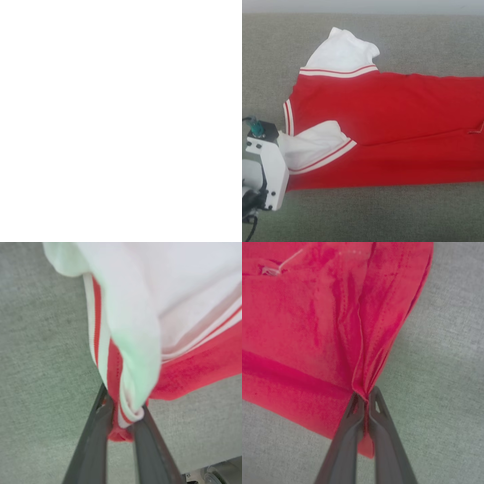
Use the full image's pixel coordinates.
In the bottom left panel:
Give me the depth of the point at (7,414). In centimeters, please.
11.6 cm
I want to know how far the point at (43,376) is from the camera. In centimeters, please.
10.6 cm
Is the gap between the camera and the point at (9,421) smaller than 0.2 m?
yes
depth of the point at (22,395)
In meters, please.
0.110 m
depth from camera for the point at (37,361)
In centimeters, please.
10.2 cm
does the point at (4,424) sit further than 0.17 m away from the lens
no
